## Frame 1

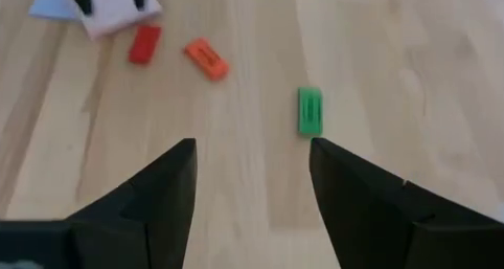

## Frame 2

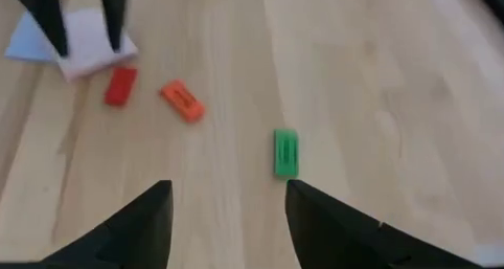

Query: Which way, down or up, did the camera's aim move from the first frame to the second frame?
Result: up
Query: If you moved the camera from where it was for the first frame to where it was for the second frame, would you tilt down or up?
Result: up
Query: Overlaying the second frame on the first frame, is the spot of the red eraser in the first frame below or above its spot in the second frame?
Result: above
